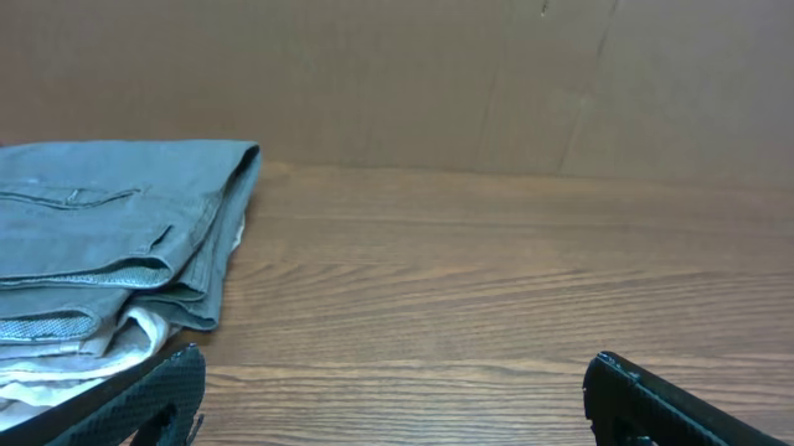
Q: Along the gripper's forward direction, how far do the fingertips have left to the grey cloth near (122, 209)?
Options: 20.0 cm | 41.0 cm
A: 20.0 cm
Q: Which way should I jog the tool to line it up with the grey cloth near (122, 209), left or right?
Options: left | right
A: left
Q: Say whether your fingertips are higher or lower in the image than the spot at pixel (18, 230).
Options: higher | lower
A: lower
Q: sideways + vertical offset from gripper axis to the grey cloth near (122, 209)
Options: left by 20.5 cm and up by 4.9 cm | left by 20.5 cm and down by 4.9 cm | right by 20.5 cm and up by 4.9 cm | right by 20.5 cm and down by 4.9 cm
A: left by 20.5 cm and down by 4.9 cm
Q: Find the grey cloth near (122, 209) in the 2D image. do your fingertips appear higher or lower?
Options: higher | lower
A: lower
